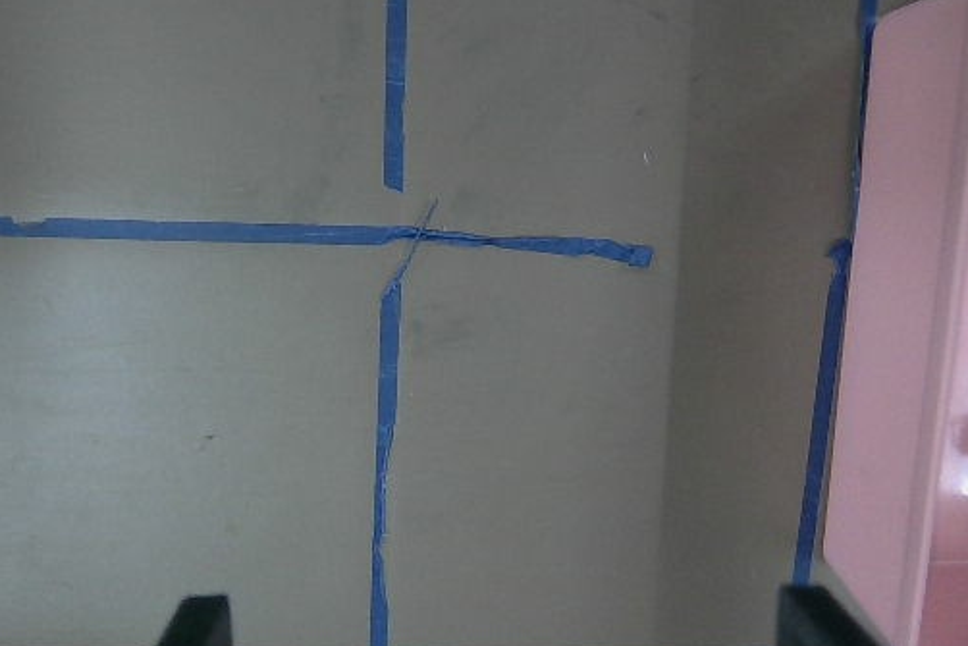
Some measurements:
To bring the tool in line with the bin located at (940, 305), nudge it right.
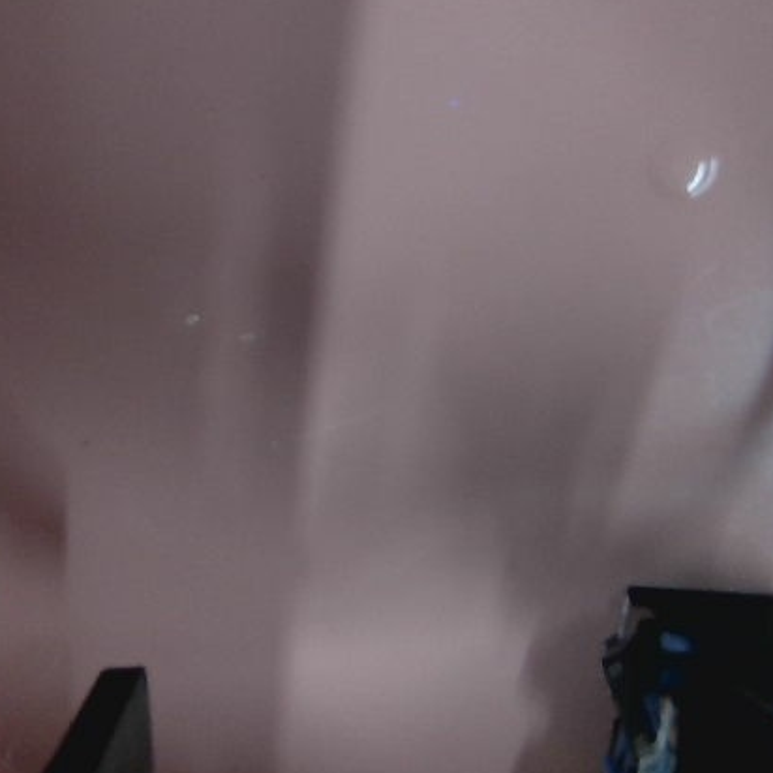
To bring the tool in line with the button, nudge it right.
